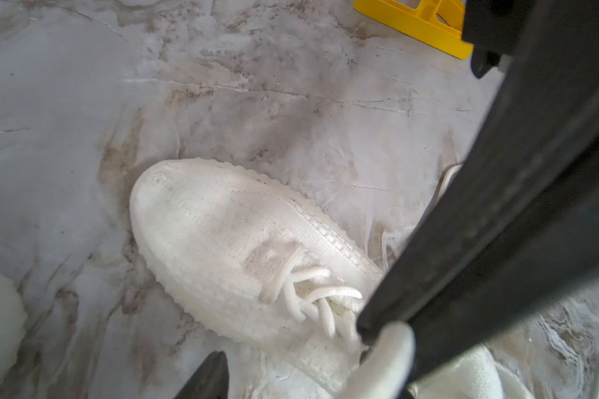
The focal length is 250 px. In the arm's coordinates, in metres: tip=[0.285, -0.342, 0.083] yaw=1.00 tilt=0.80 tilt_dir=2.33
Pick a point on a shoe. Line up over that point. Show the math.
Shoe: pixel (249, 256)
Where the gripper would land: (267, 339)
Gap right in the picture ≈ -0.017 m
Gap up in the picture ≈ 0.040 m
Picture right, in the arm's axes = (cos(yaw), sin(yaw)) = (cos(1.00), sin(1.00)) = (0.540, 0.841)
Picture up, in the arm's axes = (-sin(yaw), cos(yaw)) = (-0.841, 0.540)
Move = gap right × picture right + gap up × picture up = -0.017 × (0.540, 0.841) + 0.040 × (-0.841, 0.540) = (-0.043, 0.007) m
New position = tip + move = (0.285, -0.342) + (-0.043, 0.007) = (0.242, -0.335) m
Length of the move = √((-0.043)² + 0.007²) = 0.044 m
Lined up before moving (within 0.02 m)? 0.044 ≥ 0.02, so no
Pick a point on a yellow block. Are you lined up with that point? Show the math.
Yellow block: pixel (417, 22)
Where the gripper would land: (267, 339)
Gap right in the picture ≈ 0.131 m
Gap up in the picture ≈ 0.258 m
Picture right, in the arm's axes = (cos(yaw), sin(yaw)) = (cos(1.00), sin(1.00)) = (0.540, 0.841)
Picture up, in the arm's axes = (-sin(yaw), cos(yaw)) = (-0.841, 0.540)
Move = gap right × picture right + gap up × picture up = 0.131 × (0.540, 0.841) + 0.258 × (-0.841, 0.540) = (-0.146, 0.249) m
New position = tip + move = (0.285, -0.342) + (-0.146, 0.249) = (0.139, -0.093) m
Length of the move = √((-0.146)² + 0.249²) = 0.289 m
Lined up (within 0.02 m)? 0.289 ≥ 0.02, so no
